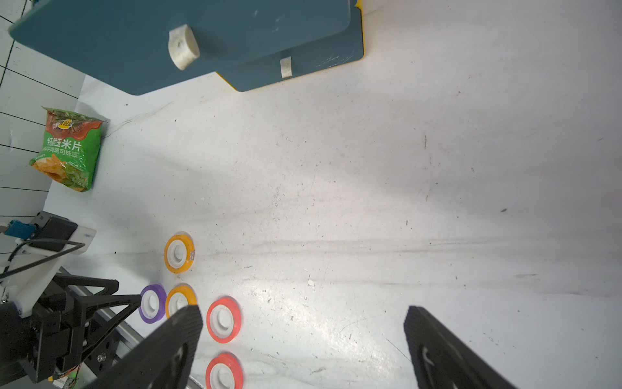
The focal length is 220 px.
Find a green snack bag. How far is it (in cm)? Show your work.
Pixel: (65, 159)
Endpoints: (58, 182), (75, 113)
Size in pixels = √((75 − 58)² + (182 − 113)²) = 71 px
Physical size ≈ 13.4 cm
Distance from the camera = focal length × physical size / size in pixels = 220 × 13.4 / 71 = 41.5 cm
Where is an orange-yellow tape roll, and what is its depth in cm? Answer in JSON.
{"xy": [180, 246], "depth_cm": 34.0}
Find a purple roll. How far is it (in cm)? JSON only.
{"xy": [152, 308], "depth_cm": 34.5}
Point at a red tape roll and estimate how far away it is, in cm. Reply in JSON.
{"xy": [225, 358], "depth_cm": 28.9}
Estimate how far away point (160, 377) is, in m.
0.076
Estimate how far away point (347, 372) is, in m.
0.240
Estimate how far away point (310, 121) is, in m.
0.294
